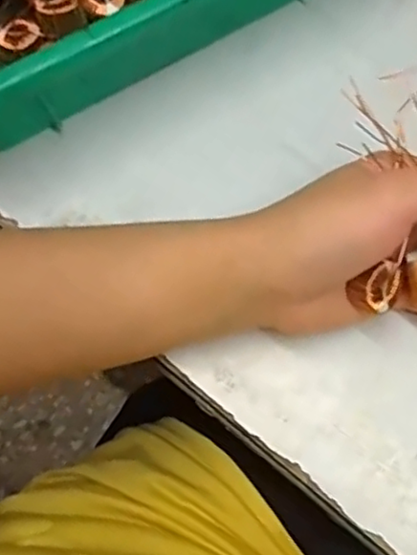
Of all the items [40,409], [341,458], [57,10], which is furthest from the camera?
[40,409]

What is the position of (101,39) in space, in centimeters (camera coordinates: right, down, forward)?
(-4.5, -10.3, 28.5)

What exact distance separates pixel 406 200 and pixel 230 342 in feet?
0.36

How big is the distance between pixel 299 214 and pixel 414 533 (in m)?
0.15

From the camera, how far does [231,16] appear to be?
0.33m

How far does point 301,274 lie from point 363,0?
0.19m

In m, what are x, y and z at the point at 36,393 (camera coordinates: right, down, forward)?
(-0.256, 0.175, 1.035)

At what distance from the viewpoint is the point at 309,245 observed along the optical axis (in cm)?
24.4

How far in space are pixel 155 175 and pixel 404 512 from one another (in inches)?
8.17

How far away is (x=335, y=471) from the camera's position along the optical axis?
0.936 ft

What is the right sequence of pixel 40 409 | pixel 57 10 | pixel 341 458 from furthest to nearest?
pixel 40 409 → pixel 57 10 → pixel 341 458

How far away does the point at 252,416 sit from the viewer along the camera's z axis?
0.30 meters

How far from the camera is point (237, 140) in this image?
13.86 inches

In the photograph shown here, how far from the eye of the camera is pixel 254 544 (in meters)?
0.38

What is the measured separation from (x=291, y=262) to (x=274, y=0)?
0.16 m

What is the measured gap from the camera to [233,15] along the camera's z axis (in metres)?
0.33

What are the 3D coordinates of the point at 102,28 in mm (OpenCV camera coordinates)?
(-44, -108, 285)

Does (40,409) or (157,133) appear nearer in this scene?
(157,133)

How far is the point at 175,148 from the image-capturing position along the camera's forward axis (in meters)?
0.35

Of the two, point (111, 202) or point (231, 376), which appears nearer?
point (231, 376)

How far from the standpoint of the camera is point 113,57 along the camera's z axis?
0.30 m

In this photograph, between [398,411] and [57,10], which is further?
[57,10]

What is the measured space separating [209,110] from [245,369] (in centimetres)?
14.0
